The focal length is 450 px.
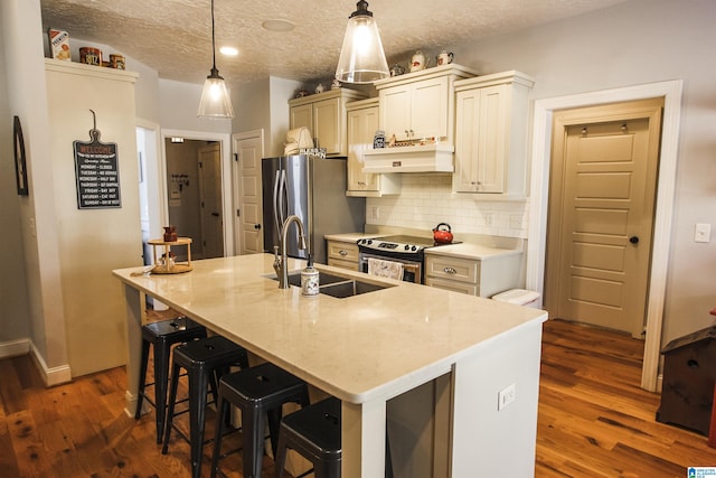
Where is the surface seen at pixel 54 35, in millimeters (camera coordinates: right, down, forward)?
(-2202, -1476, 3236)

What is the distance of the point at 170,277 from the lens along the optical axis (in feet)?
8.25

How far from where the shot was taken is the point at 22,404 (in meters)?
2.90

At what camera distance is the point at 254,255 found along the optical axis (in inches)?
130

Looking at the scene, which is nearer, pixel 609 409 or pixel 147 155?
pixel 609 409

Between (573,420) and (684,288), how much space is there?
1.14 metres

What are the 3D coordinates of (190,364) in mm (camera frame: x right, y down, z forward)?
(-756, 566, 2018)

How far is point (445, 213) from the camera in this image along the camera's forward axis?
4246mm

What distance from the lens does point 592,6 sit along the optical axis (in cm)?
309

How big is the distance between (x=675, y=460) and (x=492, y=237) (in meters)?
2.03

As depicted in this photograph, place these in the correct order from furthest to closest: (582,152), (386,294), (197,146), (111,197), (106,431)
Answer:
(197,146) > (582,152) > (111,197) > (106,431) > (386,294)

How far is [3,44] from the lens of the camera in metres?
3.44

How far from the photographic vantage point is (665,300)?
297cm

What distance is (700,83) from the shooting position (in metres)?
2.78

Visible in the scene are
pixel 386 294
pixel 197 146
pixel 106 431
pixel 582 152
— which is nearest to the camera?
pixel 386 294

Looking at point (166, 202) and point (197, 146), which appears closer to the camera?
point (166, 202)

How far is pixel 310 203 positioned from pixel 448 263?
162 centimetres

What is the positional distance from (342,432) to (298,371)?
8.2 inches

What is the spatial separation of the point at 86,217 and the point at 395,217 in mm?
2785

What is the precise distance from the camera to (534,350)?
177cm

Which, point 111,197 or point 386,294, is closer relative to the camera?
point 386,294

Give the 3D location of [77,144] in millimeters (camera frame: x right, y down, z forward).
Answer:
(-2006, -673, 3195)

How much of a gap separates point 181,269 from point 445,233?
2269 mm
